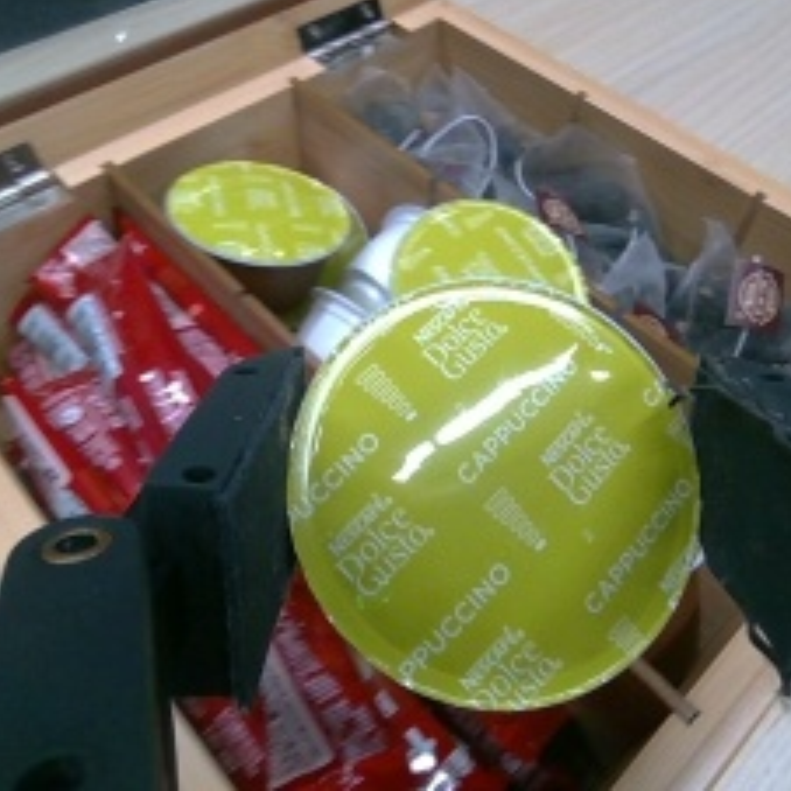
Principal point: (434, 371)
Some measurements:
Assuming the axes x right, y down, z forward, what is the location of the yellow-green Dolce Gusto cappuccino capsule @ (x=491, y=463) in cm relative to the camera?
0.7, 1.1, 8.8
